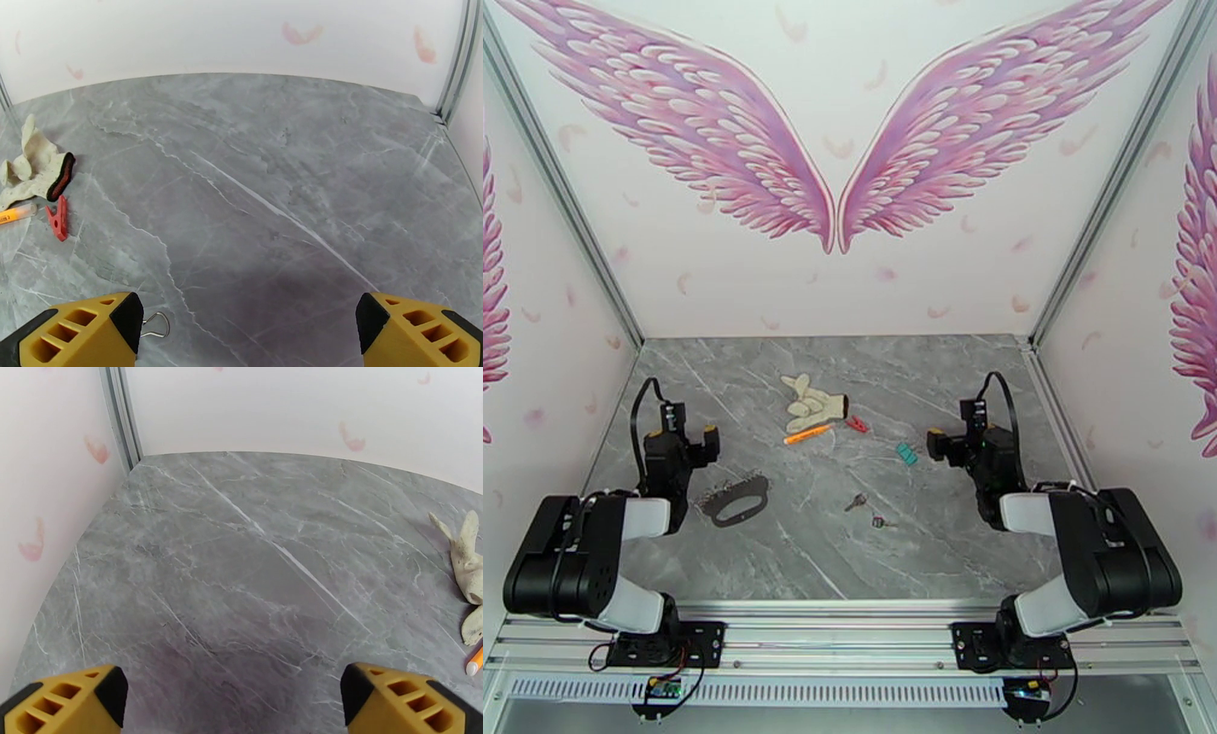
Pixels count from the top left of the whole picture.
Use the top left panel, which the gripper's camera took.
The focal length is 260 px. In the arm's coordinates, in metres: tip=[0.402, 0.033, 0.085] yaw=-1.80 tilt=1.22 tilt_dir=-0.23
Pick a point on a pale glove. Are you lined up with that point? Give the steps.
Pale glove: pixel (35, 172)
Spot straight below the gripper: (252, 338)
Error right in the picture ~ -0.283 m
Error up in the picture ~ 0.153 m
Picture right, in the arm's axes = (cos(yaw), sin(yaw)) = (cos(-1.80), sin(-1.80)) = (-0.227, -0.974)
Picture up, in the arm's axes = (-sin(yaw), cos(yaw)) = (0.974, -0.227)
Move = error right * picture right + error up * picture up = -0.283 * (-0.227, -0.974) + 0.153 * (0.974, -0.227) = (0.213, 0.241) m
Goal = tip + move = (0.402, 0.033) + (0.213, 0.241) = (0.615, 0.274) m
Length of the move = sqrt(0.213**2 + 0.241**2) = 0.322 m
Lined up (within 0.02 m)? 0.322 >= 0.02, so no
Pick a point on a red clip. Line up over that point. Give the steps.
Red clip: pixel (58, 218)
Spot straight below the gripper: (252, 338)
Error right in the picture ~ -0.196 m
Error up in the picture ~ 0.087 m
Picture right, in the arm's axes = (cos(yaw), sin(yaw)) = (cos(-1.80), sin(-1.80)) = (-0.227, -0.974)
Picture up, in the arm's axes = (-sin(yaw), cos(yaw)) = (0.974, -0.227)
Move = error right * picture right + error up * picture up = -0.196 * (-0.227, -0.974) + 0.087 * (0.974, -0.227) = (0.129, 0.171) m
Goal = tip + move = (0.402, 0.033) + (0.129, 0.171) = (0.531, 0.204) m
Length of the move = sqrt(0.129**2 + 0.171**2) = 0.214 m
Already lined up (within 0.02 m)? 0.214 >= 0.02, so no
